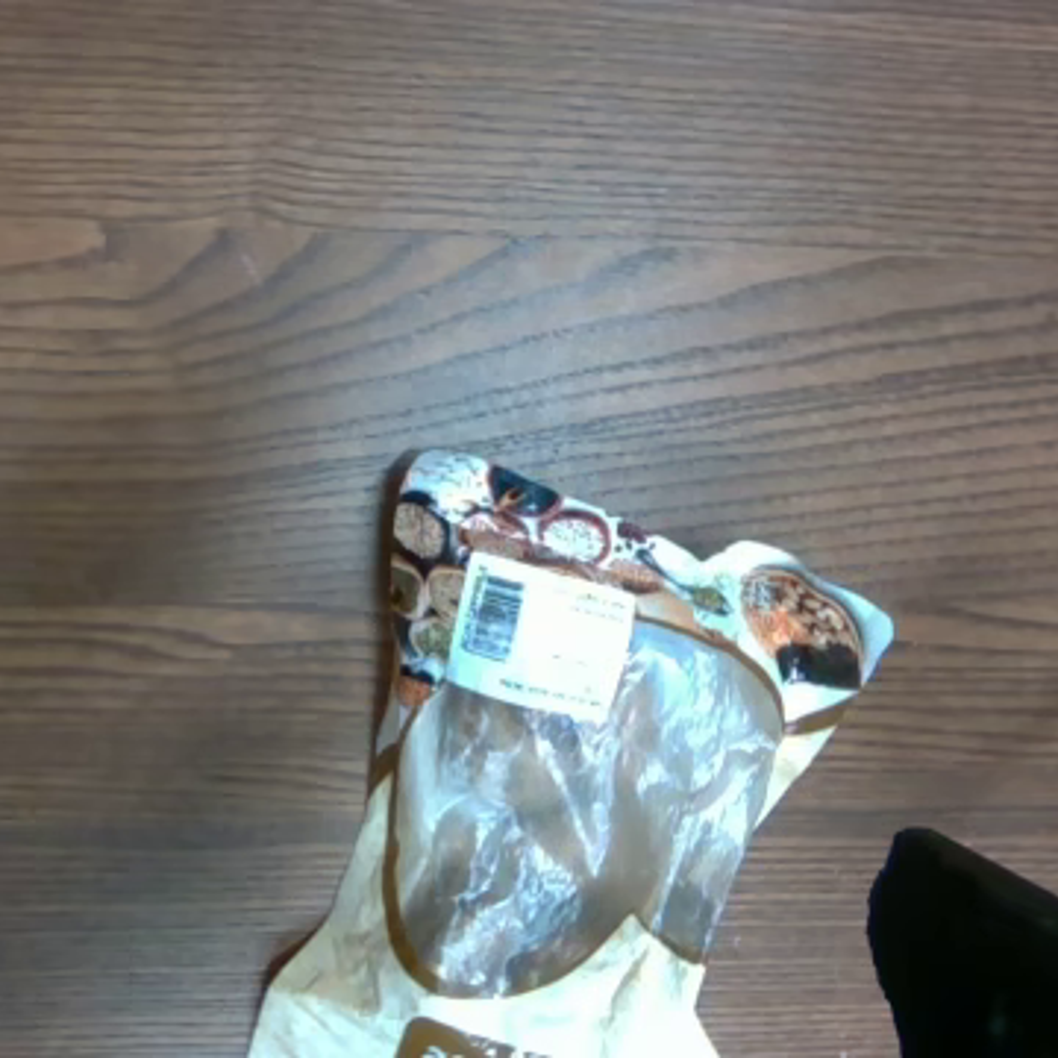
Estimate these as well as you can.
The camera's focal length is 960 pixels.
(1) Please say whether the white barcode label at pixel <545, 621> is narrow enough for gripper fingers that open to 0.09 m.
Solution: Yes
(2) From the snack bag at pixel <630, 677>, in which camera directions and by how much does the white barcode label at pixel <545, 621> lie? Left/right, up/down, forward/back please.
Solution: Left 0.024 m, then up 0.016 m, then back 0.001 m
